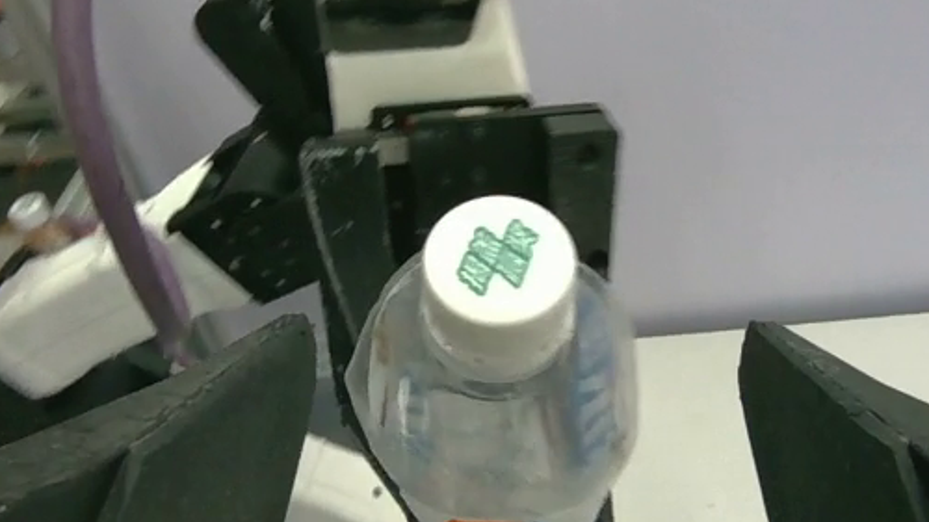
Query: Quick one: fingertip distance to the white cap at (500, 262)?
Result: approx. 0.014 m
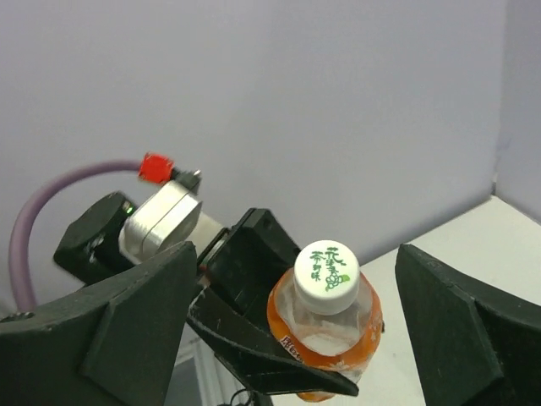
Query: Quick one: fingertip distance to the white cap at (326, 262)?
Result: approx. 0.025 m
